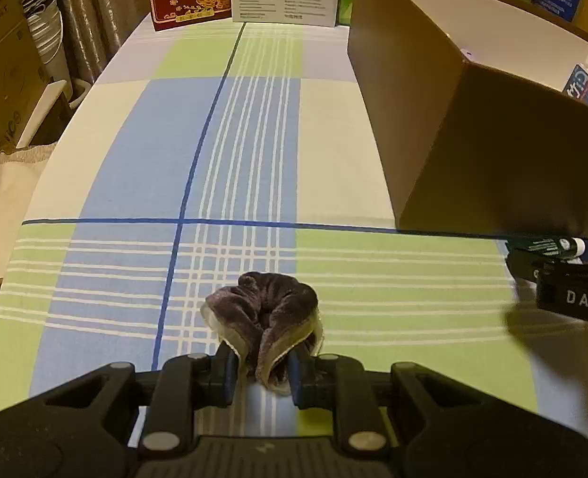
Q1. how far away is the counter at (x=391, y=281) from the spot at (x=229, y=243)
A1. 0.100 m

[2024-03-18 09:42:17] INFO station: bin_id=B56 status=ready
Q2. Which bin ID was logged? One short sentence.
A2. The logged bin ID is B56.

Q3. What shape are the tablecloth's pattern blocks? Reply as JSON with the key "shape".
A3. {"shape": "rectangular"}

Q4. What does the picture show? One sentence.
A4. A dark velvety scrunchie with a pale sheer edge lies on a checked tablecloth in front of a black gripper, with a brown box and other items nearby.

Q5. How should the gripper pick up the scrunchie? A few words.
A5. Pinch the fabric gently.

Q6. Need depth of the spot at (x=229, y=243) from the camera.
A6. 0.210 m

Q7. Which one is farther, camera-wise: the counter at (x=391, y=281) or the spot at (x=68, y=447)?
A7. The counter at (x=391, y=281)

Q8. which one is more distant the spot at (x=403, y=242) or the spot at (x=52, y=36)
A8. The spot at (x=52, y=36)

